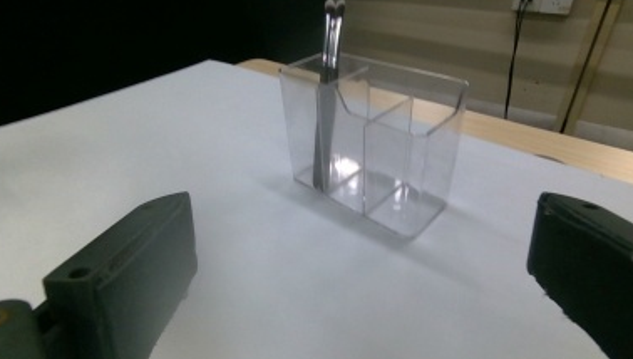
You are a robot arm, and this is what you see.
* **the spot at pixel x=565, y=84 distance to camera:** 121.5cm.
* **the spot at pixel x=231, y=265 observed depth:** 25.3cm.
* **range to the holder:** 23.9cm.
